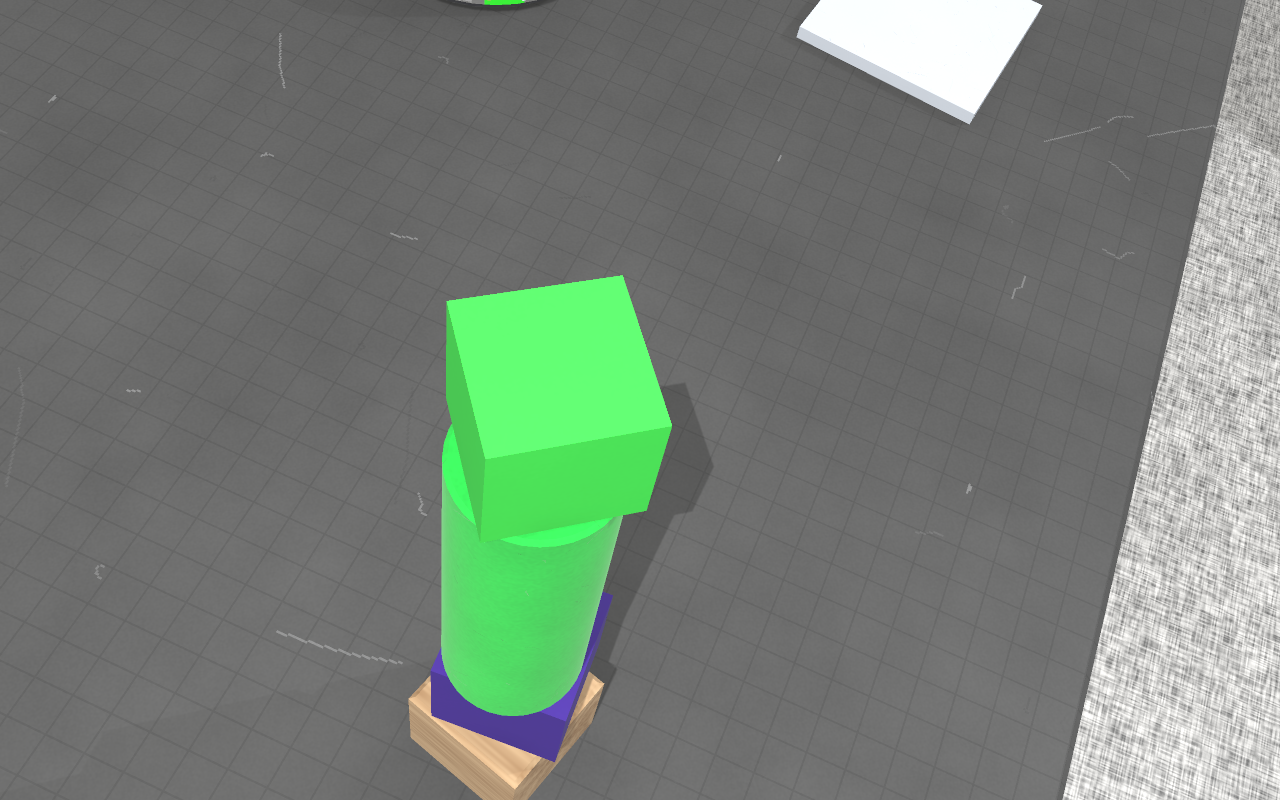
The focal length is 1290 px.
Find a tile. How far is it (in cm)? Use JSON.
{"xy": [925, 44], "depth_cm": 45.6}
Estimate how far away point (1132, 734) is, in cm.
130.8
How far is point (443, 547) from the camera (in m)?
0.21
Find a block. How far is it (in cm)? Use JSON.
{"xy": [553, 406], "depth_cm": 17.1}
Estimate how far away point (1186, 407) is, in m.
1.53
